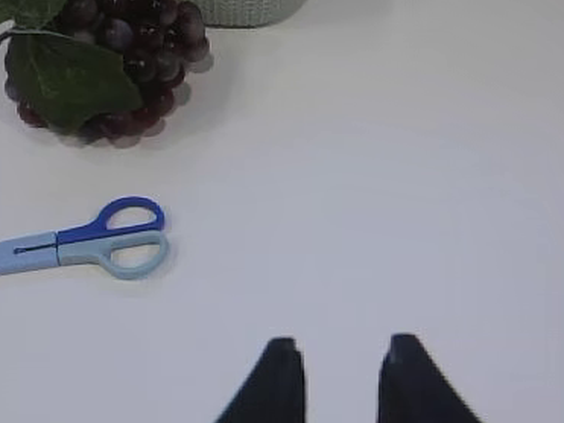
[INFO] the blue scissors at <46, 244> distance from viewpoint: 399 millimetres.
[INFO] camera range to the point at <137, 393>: 357 millimetres.
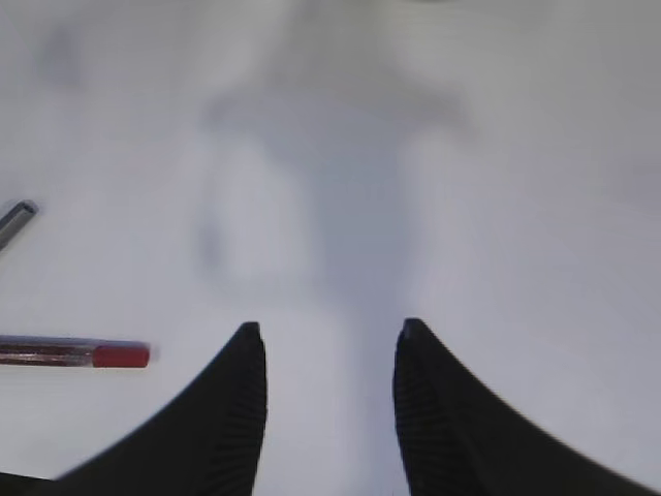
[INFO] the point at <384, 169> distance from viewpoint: 355 millimetres.
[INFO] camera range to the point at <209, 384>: 88 millimetres.
